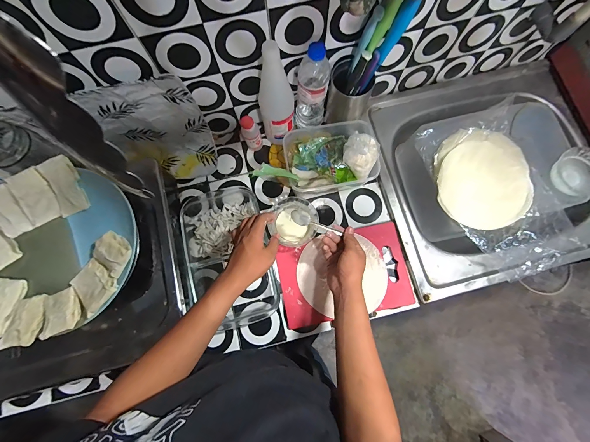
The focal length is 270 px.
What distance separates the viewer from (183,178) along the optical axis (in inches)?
25.94

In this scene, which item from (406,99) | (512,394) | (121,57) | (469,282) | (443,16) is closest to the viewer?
(121,57)

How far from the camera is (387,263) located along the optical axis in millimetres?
618

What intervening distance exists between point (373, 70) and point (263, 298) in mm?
518

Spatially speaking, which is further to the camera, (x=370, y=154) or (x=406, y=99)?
(x=406, y=99)

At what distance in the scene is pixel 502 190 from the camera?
1.957ft

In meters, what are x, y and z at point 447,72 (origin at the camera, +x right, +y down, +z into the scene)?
(0.383, -0.374, 0.680)

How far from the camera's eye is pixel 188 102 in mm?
553

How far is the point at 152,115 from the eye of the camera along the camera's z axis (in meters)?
0.569

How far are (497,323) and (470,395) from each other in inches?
15.00

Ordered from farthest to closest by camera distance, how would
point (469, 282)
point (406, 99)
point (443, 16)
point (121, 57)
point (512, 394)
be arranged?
point (512, 394) → point (406, 99) → point (469, 282) → point (443, 16) → point (121, 57)

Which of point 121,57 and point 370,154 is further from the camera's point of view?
point 370,154

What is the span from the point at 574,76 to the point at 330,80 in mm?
630

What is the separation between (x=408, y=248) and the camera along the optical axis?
614 millimetres

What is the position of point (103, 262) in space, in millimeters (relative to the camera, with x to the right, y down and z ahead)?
(-297, 64, 421)

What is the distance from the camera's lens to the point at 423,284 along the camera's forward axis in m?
0.590

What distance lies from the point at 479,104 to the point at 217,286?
0.791m

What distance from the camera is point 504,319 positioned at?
1.384 metres

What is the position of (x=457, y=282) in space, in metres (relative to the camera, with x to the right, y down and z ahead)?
(0.358, 0.135, 0.596)

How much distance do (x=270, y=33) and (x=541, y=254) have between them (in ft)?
2.109

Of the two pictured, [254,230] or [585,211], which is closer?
[254,230]

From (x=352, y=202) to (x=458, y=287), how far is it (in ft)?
0.969

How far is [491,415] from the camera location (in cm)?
130.5
